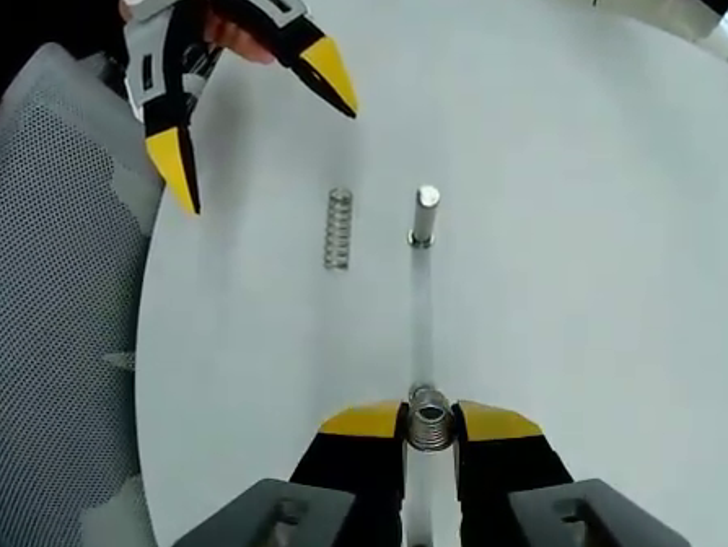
### From where this photo was taken, how far away is the spot at (596, 380) in inches?
7.2

### Quick one: depth of the spot at (176, 77) in inches?
6.0

### What's the distance from my viewpoint to the spot at (370, 331) in inches?
8.2

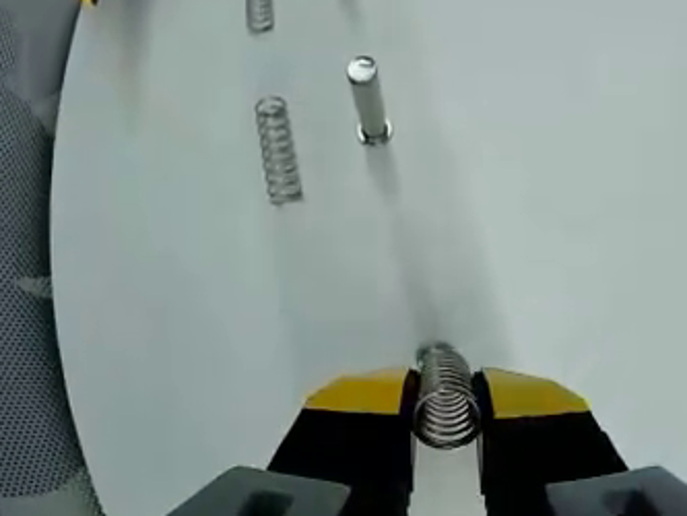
### From where this photo was taken, how far away is the spot at (648, 403) in inches?
6.4

### Quick one: depth of the spot at (234, 232) in inches?
8.2

### What's the distance from my viewpoint to the spot at (622, 17) in inches?
8.2

